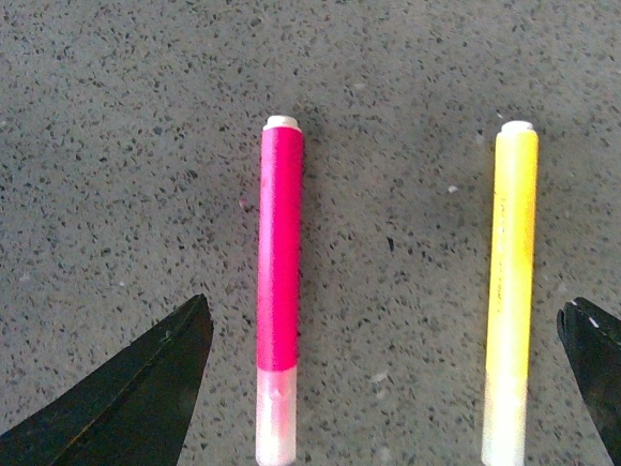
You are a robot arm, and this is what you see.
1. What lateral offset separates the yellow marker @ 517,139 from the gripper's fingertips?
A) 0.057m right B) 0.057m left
A)
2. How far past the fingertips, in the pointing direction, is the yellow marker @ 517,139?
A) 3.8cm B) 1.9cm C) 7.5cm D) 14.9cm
C)
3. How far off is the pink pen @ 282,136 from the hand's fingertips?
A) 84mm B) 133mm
A)
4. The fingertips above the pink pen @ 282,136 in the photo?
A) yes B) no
B)
